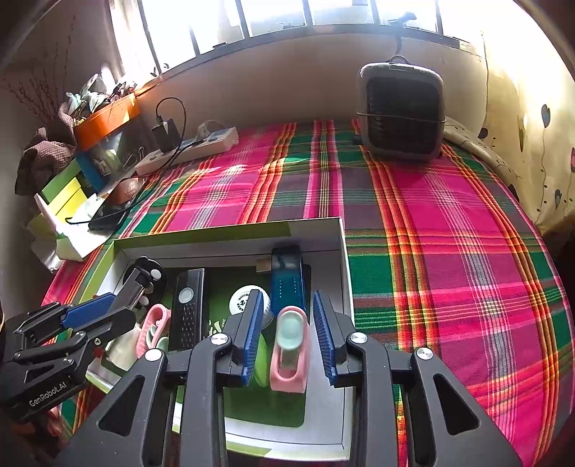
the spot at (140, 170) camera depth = 0.411m
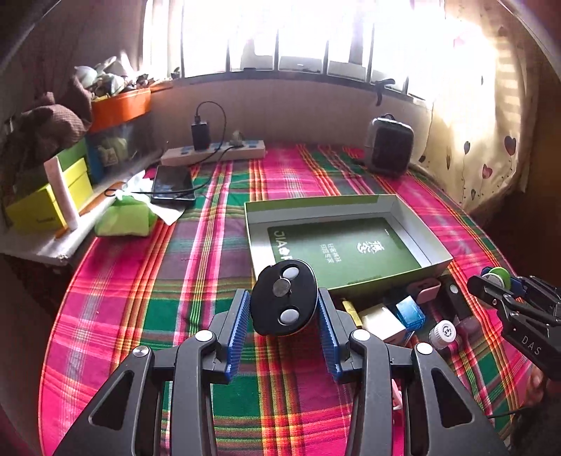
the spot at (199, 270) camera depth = 0.227m
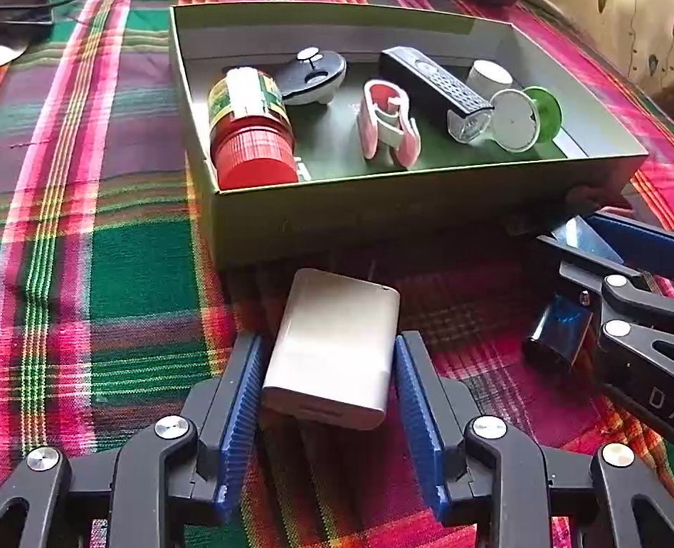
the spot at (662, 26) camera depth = 0.461m
